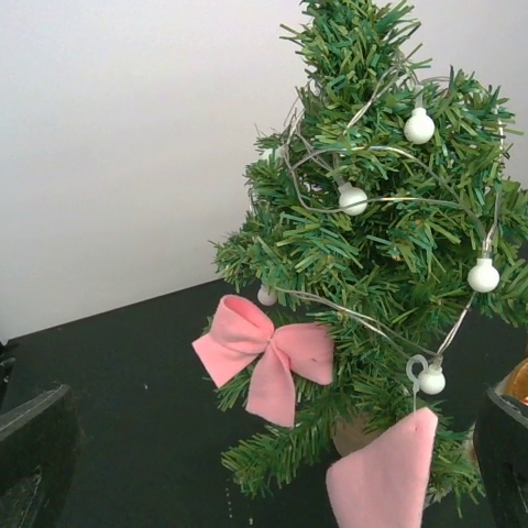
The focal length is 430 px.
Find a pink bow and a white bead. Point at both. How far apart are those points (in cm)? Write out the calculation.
Pink bow: pixel (242, 334), depth ≈ 31.3 cm
White bead: pixel (484, 277), depth ≈ 22.7 cm
Difference in the image plane ≈ 14.1 cm
Depth difference = 31.3 - 22.7 = 8.6 cm
Total distance = √(difference in the image plane² + depth difference²) = √(14.1² + 8.6²) = 16.5 cm
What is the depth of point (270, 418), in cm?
32.8
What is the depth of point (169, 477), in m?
0.448
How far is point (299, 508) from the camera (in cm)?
40.3
